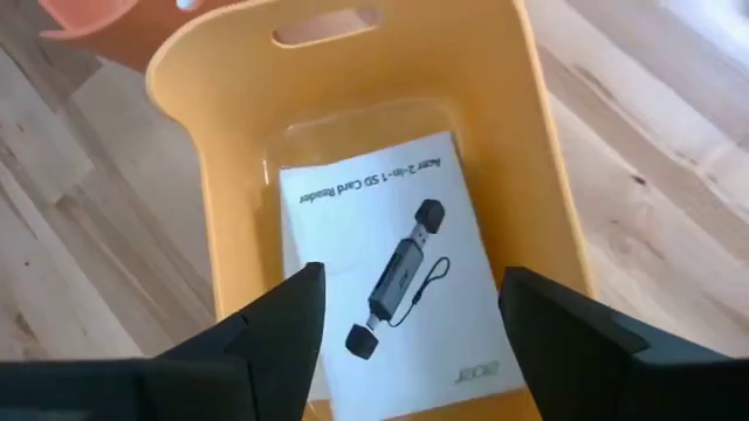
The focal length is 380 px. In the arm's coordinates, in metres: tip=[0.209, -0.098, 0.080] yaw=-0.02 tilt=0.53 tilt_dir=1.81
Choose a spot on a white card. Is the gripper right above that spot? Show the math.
White card: at (392, 281)
Where the gripper would land: (427, 274)
Offset right in the picture ≈ -0.017 m
Offset up in the picture ≈ -0.003 m
Picture right, in the arm's axes = (cos(yaw), sin(yaw)) = (cos(-0.02), sin(-0.02)) = (1.000, -0.020)
Picture up, in the arm's axes = (-sin(yaw), cos(yaw)) = (0.020, 1.000)
Move = offset right · picture right + offset up · picture up = -0.017 · (1.000, -0.020) + (-0.003) · (0.020, 1.000) = (-0.017, -0.003) m
Target = tip + move = (0.209, -0.098) + (-0.017, -0.003) = (0.192, -0.101) m
Length of the move = √((-0.017)² + (-0.003)²) = 0.017 m
Lined up (within 0.02 m)? 0.017 < 0.02, so yes
